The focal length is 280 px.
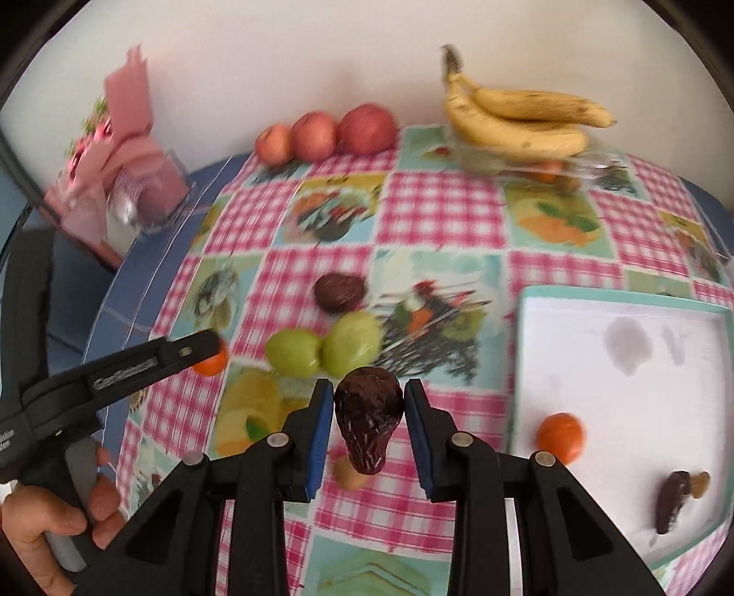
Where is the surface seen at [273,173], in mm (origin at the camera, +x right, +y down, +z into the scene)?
(-145, -223, 386)

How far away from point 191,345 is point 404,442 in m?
0.160

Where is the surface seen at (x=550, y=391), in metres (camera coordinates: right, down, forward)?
(0.135, 0.056, 0.168)

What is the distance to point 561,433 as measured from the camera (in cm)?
13.1

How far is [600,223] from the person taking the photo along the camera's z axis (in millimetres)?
208

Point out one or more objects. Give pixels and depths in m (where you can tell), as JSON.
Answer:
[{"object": "dark wrinkled pear-shaped fruit", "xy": [367, 419], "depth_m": 0.117}, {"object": "clear plastic container", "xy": [532, 168]}, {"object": "counter", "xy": [440, 215], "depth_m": 0.259}]

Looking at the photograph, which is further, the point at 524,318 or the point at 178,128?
the point at 178,128

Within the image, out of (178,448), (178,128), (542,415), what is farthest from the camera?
(178,128)

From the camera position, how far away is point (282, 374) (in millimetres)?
213

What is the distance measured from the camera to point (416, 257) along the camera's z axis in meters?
0.246

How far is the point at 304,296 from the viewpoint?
0.863 ft

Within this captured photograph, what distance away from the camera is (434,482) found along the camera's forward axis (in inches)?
2.40

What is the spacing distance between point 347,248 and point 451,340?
0.135m

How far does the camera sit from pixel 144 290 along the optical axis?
1.182 ft

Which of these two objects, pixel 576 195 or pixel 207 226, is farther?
pixel 207 226

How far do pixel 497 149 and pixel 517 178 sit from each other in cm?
6.4

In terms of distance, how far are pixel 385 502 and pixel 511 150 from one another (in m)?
0.322

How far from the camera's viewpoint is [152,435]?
0.238 m
